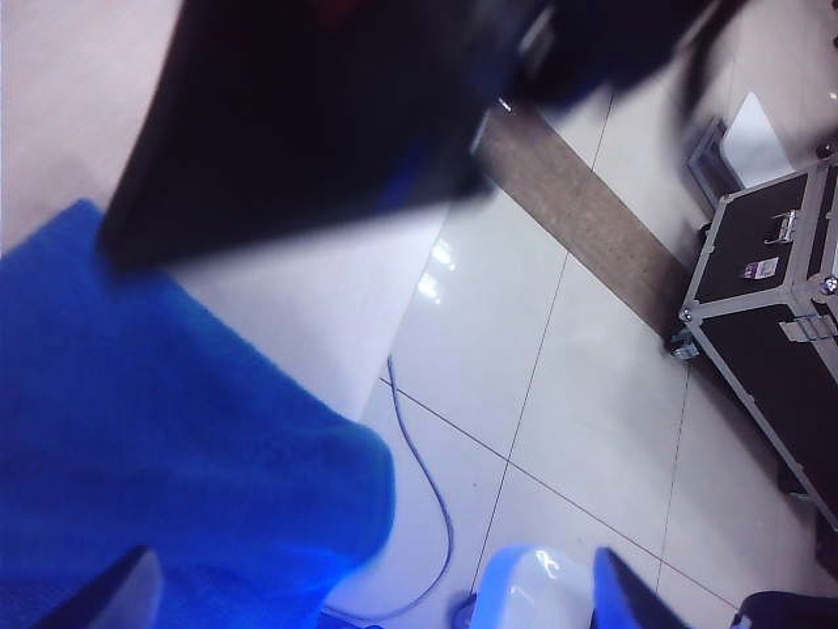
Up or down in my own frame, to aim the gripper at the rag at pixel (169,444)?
Go down.
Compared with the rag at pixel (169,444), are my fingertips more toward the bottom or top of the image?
The fingertips are nearer the bottom of the image than the rag at pixel (169,444).
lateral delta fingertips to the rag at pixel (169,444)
My estimate is 7.4 centimeters to the left.
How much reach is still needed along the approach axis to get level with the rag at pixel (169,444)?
Around 8.1 centimeters forward.
